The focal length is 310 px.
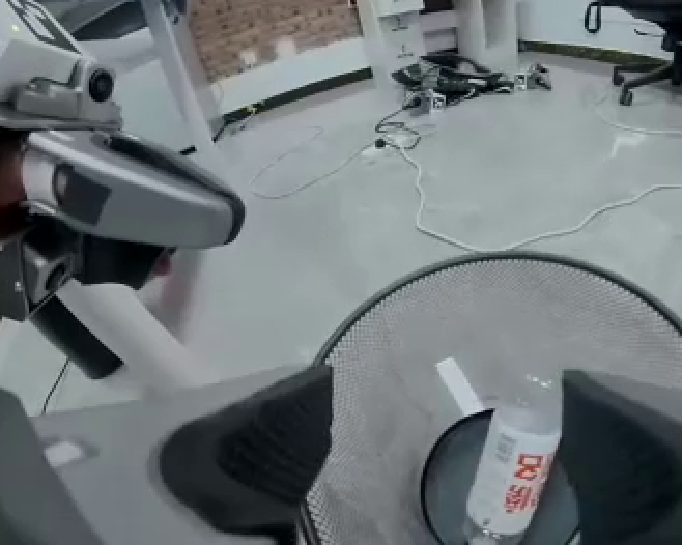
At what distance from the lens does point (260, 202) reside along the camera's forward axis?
1096mm

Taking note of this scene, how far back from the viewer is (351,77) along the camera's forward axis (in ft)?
7.92

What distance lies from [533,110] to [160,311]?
4.800 ft

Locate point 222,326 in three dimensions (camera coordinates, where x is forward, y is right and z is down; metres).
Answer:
(0.704, -0.255, 0.117)

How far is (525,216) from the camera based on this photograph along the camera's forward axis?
60.4cm

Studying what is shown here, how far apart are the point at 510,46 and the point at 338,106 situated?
1.58 metres

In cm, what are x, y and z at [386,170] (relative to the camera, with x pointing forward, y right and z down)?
(96.9, 13.7, -32.5)

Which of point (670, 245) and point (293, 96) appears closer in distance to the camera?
point (670, 245)

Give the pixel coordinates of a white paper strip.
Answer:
[461,386]

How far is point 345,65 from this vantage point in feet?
7.72

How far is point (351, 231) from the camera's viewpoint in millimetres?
790

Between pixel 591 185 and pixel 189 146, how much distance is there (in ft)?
7.63

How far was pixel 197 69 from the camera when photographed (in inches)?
81.72

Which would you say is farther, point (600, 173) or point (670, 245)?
point (600, 173)

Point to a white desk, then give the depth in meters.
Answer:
[438, 15], 2.017 meters

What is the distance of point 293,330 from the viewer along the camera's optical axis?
624mm

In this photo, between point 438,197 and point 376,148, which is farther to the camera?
point 376,148

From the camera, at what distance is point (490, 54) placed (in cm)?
199.7

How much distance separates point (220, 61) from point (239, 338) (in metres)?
2.50
